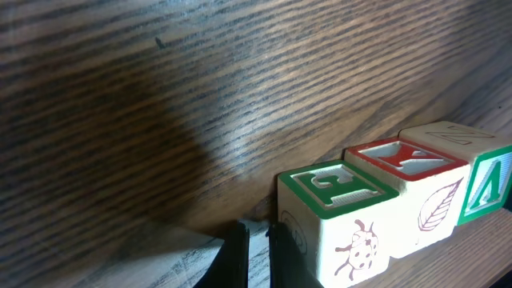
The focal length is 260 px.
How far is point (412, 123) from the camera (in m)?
0.114
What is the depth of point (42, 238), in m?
0.073
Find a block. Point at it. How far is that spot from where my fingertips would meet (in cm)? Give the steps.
Where the fingertips would meet: pixel (254, 236), depth: about 9.5 cm
Block: pixel (333, 199), depth: about 8.0 cm
Forward = object depth - fingertip depth = 8.0 - 9.5 = -1.5 cm
Right of the fingertips: about 2.4 cm
Down from the fingertips: about -1.7 cm
Distance = sqrt(forward^2 + right^2 + down^2) = sqrt((-1.5)^2 + 2.4^2 + (-1.7)^2) = 3.3 cm
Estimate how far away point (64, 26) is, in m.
0.060
